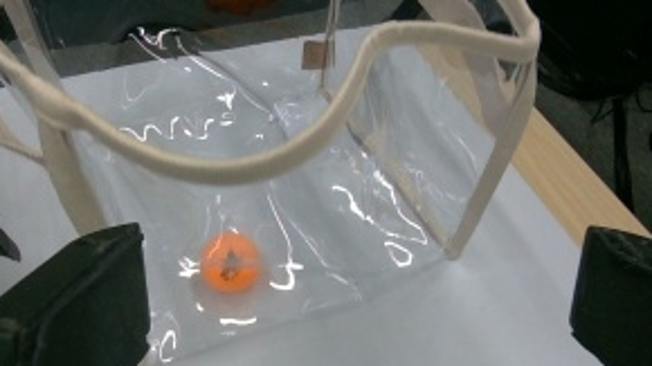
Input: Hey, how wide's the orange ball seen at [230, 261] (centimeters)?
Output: around 3.8 cm
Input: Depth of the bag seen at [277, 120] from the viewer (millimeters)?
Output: around 423 mm
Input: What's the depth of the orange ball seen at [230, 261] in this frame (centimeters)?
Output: around 31.4 cm
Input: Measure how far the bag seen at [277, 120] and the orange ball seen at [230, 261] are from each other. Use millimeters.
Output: around 158 mm
